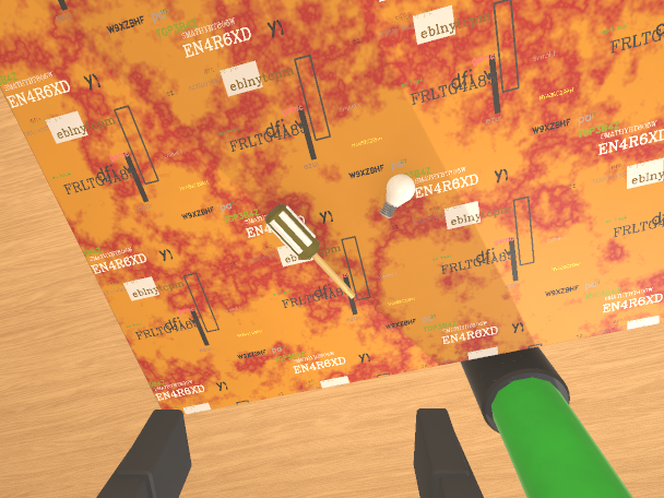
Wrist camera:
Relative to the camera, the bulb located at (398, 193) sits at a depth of 355 mm.
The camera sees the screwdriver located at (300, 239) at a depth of 372 mm.
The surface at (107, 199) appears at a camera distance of 388 mm.
